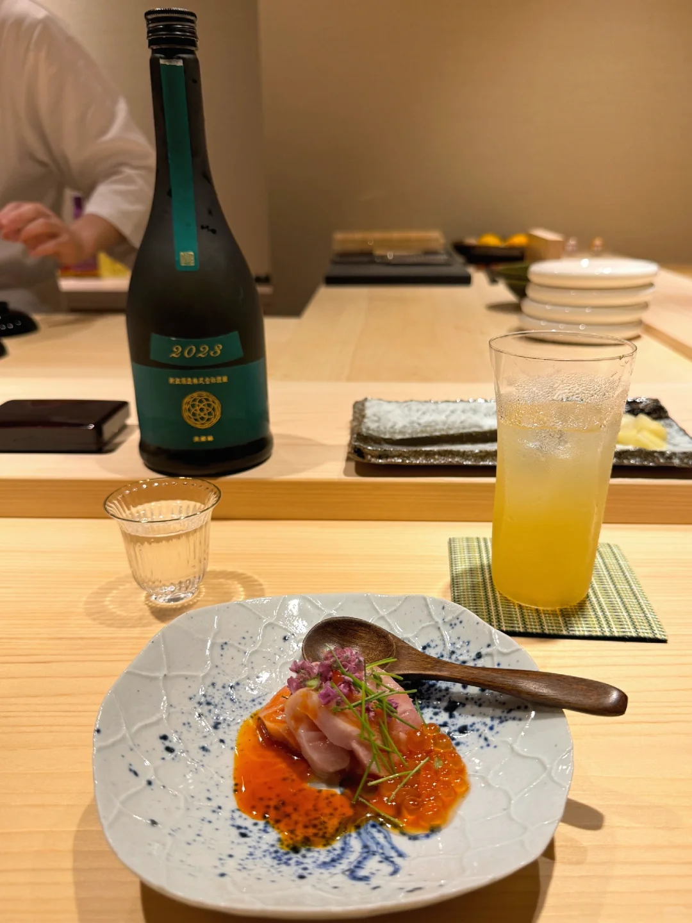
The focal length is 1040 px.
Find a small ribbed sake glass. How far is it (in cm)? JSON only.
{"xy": [165, 534], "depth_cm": 51.5}
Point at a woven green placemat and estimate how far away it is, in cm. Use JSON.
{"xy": [573, 621], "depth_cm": 50.6}
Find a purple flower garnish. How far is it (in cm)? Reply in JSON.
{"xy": [326, 671], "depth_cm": 42.1}
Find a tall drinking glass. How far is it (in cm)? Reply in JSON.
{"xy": [553, 459], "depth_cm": 49.2}
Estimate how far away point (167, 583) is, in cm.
52.9
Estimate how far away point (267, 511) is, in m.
0.63
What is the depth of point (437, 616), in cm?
47.4
